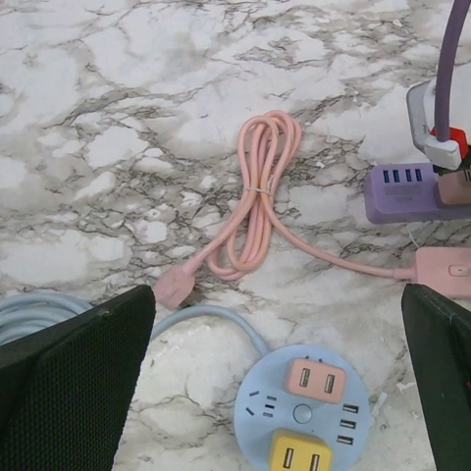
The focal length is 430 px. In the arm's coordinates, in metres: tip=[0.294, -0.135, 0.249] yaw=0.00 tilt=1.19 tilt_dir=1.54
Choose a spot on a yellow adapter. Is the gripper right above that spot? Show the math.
Yellow adapter: pixel (299, 451)
Where the gripper would land: (266, 342)
Gap right in the image ≈ 0.022 m
Gap up in the image ≈ -0.076 m
Image right, in the arm's axes = (cos(yaw), sin(yaw)) = (cos(0.00), sin(0.00)) = (1.000, 0.000)
Image up, in the arm's axes = (-sin(yaw), cos(yaw)) = (0.000, 1.000)
Move = gap right × image right + gap up × image up = 0.022 × (1.000, 0.000) + (-0.076) × (0.000, 1.000) = (0.022, -0.076) m
Goal = tip + move = (0.294, -0.135) + (0.022, -0.076) = (0.316, -0.211) m
Distance to move = √(0.022² + (-0.076)²) = 0.079 m
Lined up (within 0.02 m)? 0.079 ≥ 0.02, so no
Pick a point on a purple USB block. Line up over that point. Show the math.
Purple USB block: pixel (400, 185)
Where the gripper would land: (266, 342)
Gap right in the image ≈ 0.120 m
Gap up in the image ≈ 0.141 m
Image right, in the arm's axes = (cos(yaw), sin(yaw)) = (cos(0.00), sin(0.00)) = (1.000, 0.000)
Image up, in the arm's axes = (-sin(yaw), cos(yaw)) = (0.000, 1.000)
Move = gap right × image right + gap up × image up = 0.120 × (1.000, 0.000) + 0.141 × (0.000, 1.000) = (0.120, 0.141) m
Goal = tip + move = (0.294, -0.135) + (0.120, 0.141) = (0.414, 0.006) m
Distance to move = √(0.120² + 0.141²) = 0.185 m
Already lined up (within 0.02 m)? 0.185 ≥ 0.02, so no
